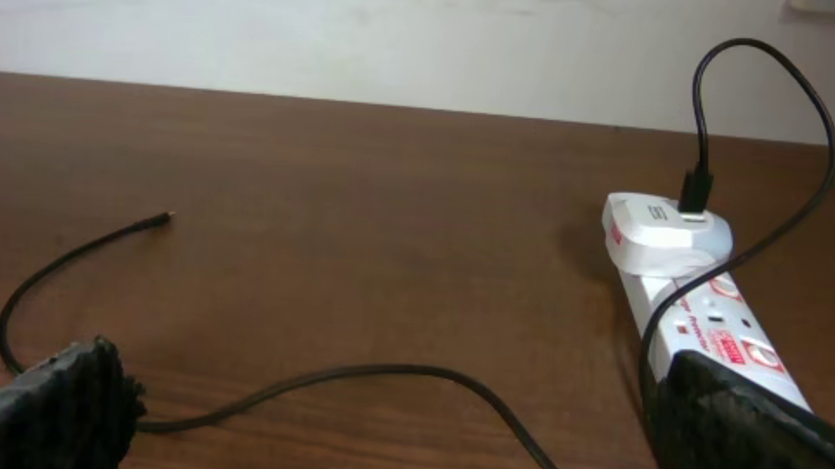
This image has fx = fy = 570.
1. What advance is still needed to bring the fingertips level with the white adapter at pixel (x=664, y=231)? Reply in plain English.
About 0.225 m along the axis.
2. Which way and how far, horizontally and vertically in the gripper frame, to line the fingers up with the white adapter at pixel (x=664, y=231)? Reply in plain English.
Shift 0.161 m to the right and 0.108 m down.
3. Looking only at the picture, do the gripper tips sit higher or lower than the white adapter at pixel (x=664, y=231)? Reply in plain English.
In the picture, the gripper tips appear lower than the white adapter at pixel (x=664, y=231).
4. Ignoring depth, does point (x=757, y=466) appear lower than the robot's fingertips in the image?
Yes.
